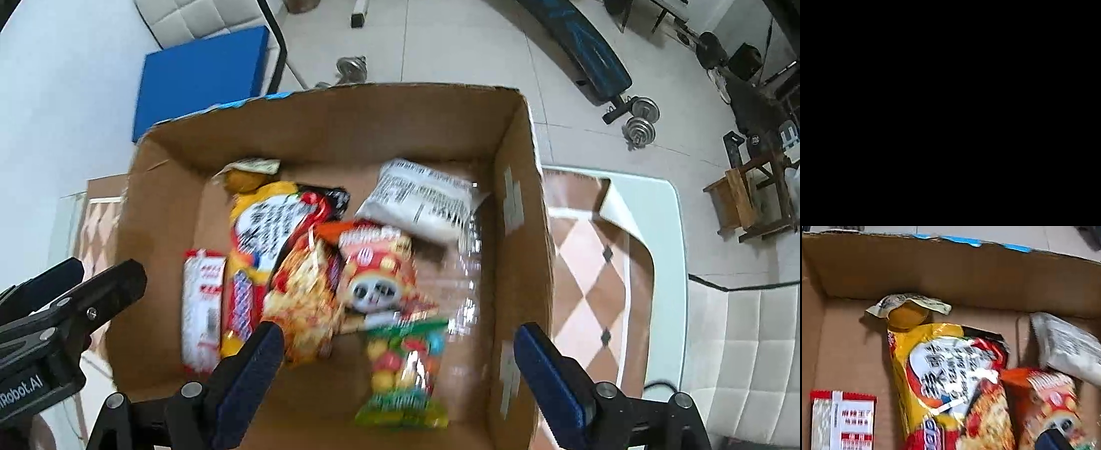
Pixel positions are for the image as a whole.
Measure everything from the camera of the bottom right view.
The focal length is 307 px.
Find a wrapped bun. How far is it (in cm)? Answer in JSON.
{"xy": [907, 310], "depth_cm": 25.3}
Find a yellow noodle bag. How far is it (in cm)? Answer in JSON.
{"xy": [952, 419], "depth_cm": 23.5}
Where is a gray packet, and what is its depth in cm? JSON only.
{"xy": [1075, 352], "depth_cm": 24.6}
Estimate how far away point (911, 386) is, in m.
0.240
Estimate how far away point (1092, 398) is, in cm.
28.9
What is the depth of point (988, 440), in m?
0.240
